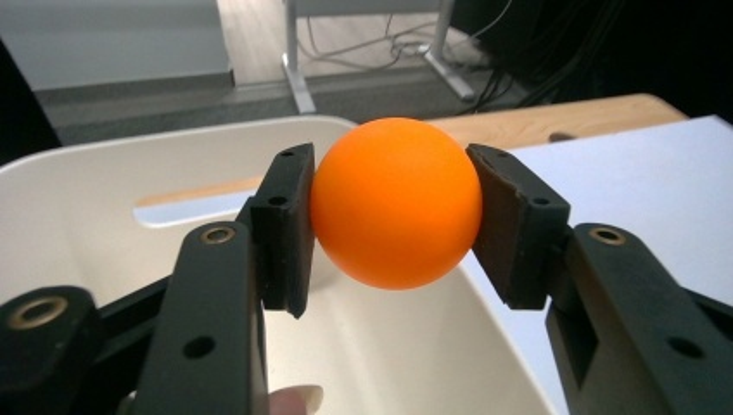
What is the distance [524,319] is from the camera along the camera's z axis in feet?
0.98

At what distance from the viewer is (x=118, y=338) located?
0.07 meters

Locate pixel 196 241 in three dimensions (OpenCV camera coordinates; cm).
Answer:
(-3.3, 0.7, 7.3)

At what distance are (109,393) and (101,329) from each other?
1.1cm

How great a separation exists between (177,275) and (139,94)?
182.6 centimetres

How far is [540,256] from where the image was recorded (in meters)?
0.09

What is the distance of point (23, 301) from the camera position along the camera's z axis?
0.197 feet

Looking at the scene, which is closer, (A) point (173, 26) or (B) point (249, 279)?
(B) point (249, 279)

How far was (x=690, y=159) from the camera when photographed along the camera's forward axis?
48.0cm

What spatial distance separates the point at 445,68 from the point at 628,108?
1.51m

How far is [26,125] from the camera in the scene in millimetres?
886

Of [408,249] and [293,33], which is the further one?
[293,33]

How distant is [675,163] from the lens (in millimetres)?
473

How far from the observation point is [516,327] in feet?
0.96

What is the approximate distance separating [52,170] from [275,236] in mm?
161

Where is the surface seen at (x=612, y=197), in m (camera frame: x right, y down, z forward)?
(0.277, -0.010, 0.414)

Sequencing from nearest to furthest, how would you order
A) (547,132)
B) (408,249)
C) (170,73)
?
(408,249) < (547,132) < (170,73)

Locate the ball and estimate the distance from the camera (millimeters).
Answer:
(396, 203), 91 millimeters
